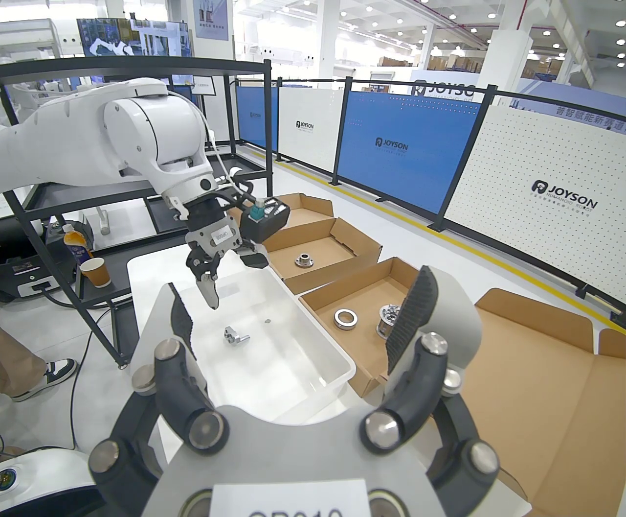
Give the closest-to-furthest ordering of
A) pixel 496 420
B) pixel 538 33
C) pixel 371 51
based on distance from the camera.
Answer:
pixel 496 420, pixel 538 33, pixel 371 51

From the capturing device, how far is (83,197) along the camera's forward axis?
655 mm

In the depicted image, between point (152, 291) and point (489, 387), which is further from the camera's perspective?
point (152, 291)

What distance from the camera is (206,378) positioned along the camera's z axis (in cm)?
39.2

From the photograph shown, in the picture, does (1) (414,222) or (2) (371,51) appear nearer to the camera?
(1) (414,222)

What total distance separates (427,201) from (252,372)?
2026 mm

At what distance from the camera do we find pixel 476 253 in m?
1.684

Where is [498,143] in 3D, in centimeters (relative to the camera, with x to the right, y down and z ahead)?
(125.2, -73.8, 144.7)

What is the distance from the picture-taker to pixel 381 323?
477 millimetres

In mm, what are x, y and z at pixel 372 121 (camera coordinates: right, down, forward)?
(594, -1223, 2079)

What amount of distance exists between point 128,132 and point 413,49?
6.612 m

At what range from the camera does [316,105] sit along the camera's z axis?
251.1 cm

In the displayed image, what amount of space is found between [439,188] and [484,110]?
590 mm

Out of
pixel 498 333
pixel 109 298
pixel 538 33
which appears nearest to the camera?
pixel 498 333

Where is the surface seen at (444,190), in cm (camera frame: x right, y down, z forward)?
(109.3, -51.9, 182.6)

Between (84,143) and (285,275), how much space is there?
45.1cm

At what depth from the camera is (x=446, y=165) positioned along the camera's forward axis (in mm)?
1749

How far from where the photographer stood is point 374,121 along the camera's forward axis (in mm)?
2065

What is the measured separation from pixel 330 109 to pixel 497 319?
2.567 m

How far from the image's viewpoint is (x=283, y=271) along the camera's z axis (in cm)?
63.0

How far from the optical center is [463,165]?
166.5 centimetres

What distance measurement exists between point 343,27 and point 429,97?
12.674 ft

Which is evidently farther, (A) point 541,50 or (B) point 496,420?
(A) point 541,50
